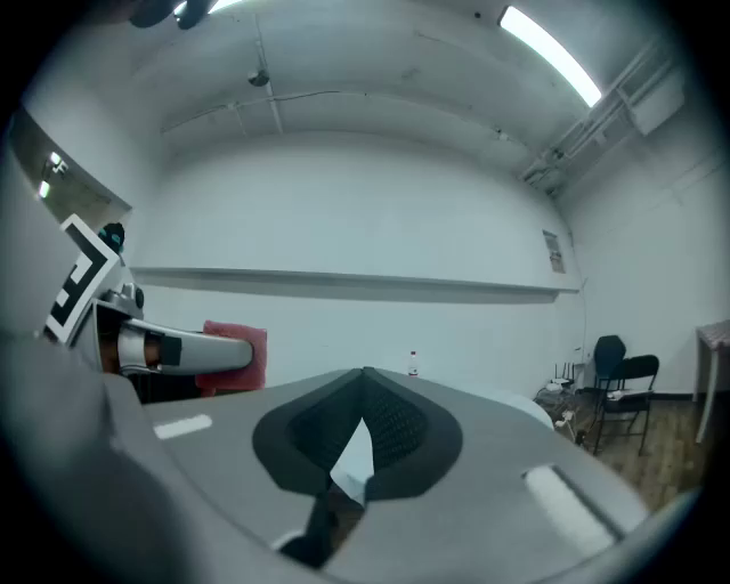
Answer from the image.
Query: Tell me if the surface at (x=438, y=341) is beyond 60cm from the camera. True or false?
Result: true
